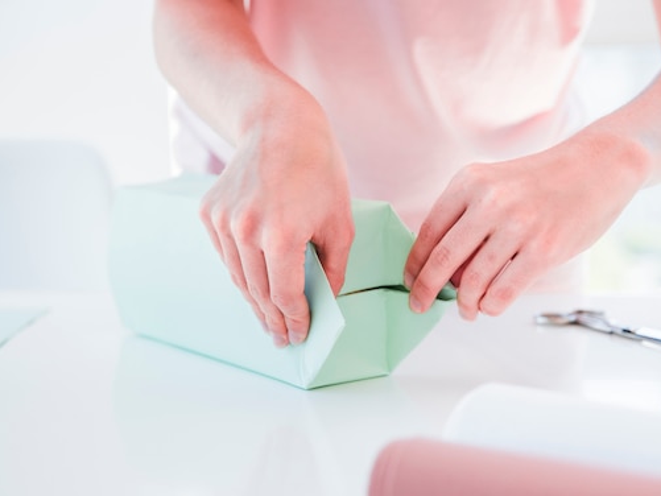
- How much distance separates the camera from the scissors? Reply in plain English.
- I'd say 1.33 meters.
